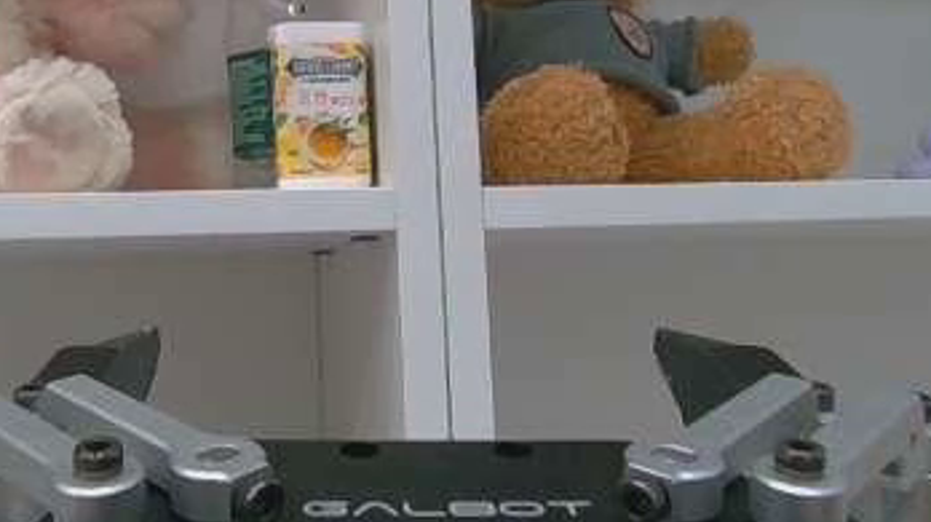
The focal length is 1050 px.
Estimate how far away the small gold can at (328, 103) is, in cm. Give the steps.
Physical span: about 4.2 cm
Opposite edges: (273, 106), (367, 102)
Span in the image = sqrt((367 - 273)^2 + (106 - 102)^2) = 94 px
Depth = focal length * physical span / span in the image = 1050 * 4.2 / 94 = 46.9 cm
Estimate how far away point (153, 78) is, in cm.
62.7
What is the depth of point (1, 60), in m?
0.516
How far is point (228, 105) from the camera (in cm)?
62.5
